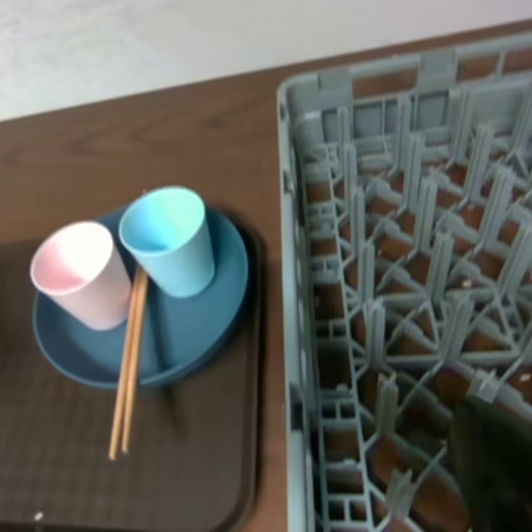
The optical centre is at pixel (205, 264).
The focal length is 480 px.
> Measured from the gripper fingertips, where does the light-blue cup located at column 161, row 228 sit? Use inches and the camera axes x right, y down, z forward, and give x, y, z.
(-1.6, -2.7, 14.0)
